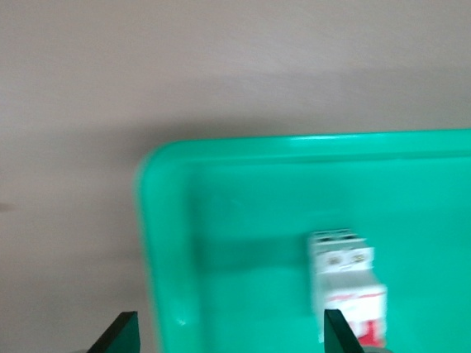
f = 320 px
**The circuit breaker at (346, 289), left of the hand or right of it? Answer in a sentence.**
Horizontally, the circuit breaker at (346, 289) is offset from the gripper to the right.

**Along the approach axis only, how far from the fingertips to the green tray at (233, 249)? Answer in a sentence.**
Counting only the direction the gripper points, the green tray at (233, 249) is ahead of the jaw tips by 0.098m.

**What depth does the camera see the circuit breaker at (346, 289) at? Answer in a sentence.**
The camera sees the circuit breaker at (346, 289) at a depth of 0.204m.

